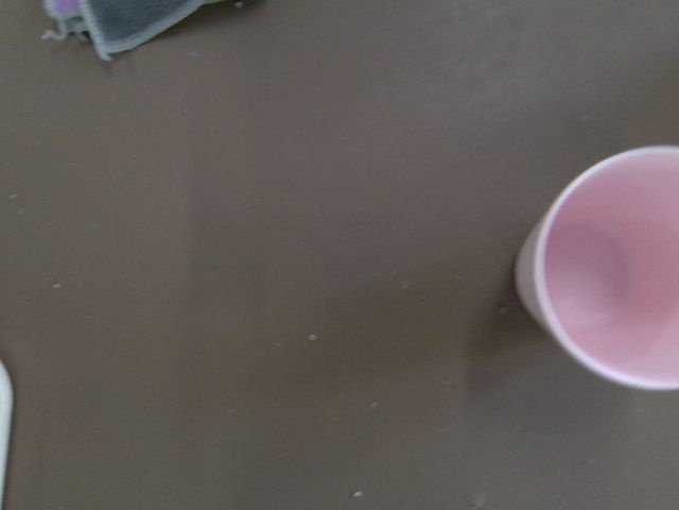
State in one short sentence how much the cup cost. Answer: I can't tell the cup's price from this photo.
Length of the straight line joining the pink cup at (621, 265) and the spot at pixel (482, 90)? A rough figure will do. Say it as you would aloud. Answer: eleven centimetres
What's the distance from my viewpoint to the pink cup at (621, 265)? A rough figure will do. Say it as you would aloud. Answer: twenty-four centimetres
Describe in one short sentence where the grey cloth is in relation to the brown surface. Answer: The grey cloth is lying on the brown surface.
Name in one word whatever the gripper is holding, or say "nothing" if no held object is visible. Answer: Nothing
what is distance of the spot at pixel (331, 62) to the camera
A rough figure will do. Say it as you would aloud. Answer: twenty-six centimetres
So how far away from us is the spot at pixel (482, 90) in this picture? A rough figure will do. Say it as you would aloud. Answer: twenty-five centimetres
